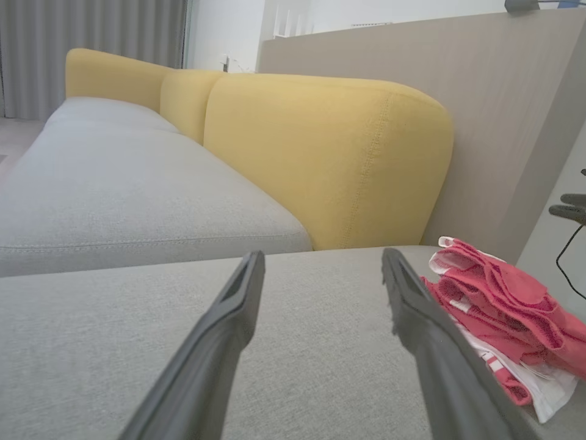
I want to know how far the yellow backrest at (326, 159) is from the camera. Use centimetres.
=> 67.9
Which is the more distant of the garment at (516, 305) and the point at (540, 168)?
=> point at (540, 168)
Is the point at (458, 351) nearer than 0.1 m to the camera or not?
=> Yes
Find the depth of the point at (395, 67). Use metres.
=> 0.908
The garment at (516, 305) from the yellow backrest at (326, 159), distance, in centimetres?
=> 50.4
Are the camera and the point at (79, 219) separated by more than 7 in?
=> Yes
